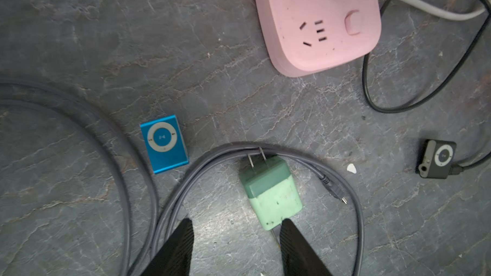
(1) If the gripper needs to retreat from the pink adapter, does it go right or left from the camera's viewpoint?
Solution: left
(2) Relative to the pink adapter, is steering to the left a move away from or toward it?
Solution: away from
